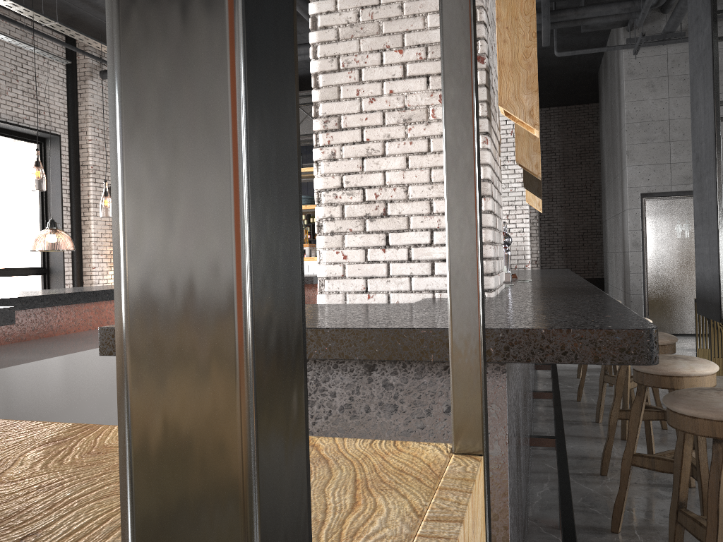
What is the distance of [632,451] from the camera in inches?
108

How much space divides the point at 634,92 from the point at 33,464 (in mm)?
9783

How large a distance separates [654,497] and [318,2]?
2971 millimetres

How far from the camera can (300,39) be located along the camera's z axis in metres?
10.6

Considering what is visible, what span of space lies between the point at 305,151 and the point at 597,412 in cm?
1018

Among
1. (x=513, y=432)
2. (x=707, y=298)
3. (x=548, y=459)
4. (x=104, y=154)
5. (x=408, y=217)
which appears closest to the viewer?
(x=513, y=432)

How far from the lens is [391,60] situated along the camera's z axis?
283cm

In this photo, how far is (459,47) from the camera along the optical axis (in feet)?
2.33

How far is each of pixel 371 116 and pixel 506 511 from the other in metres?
1.82

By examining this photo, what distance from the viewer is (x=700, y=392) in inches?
79.5

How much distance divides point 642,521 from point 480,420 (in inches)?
107

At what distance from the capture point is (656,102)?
9002 millimetres

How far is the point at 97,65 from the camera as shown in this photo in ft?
33.8

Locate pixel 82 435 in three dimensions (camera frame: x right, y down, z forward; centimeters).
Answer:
(-37, 24, 84)

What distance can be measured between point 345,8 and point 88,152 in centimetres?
846

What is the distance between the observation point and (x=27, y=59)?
934cm

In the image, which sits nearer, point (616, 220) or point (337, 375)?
point (337, 375)

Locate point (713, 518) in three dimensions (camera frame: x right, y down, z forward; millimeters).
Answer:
(1047, 774, 1863)

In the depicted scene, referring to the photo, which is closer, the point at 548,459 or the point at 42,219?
the point at 548,459

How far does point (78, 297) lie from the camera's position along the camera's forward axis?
4.59m

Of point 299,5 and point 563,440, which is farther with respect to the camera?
point 299,5

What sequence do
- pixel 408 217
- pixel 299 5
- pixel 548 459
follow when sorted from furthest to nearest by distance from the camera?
pixel 299 5 > pixel 548 459 > pixel 408 217

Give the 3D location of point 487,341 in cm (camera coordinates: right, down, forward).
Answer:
(32, 21, 158)
